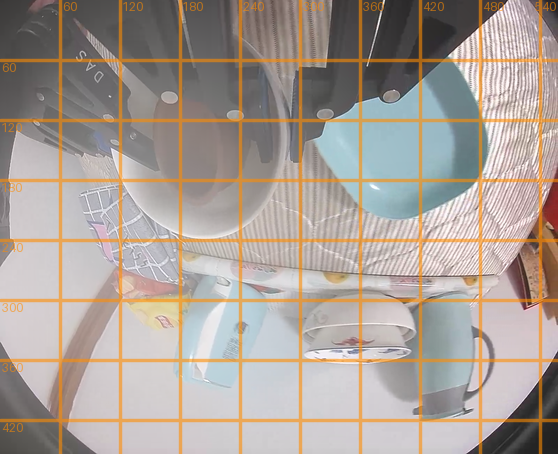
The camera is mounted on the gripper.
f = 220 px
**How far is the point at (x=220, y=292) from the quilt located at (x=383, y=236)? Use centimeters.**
26.8 cm

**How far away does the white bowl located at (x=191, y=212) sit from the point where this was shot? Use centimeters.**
13.5 cm

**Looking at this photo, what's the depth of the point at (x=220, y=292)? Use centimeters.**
33.2 cm

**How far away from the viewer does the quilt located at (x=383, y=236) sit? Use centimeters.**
25.5 cm

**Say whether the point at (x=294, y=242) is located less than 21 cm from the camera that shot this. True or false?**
False

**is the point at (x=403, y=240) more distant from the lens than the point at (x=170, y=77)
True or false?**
True

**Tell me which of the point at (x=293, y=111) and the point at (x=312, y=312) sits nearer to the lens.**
The point at (x=293, y=111)

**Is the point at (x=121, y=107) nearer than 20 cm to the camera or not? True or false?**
True

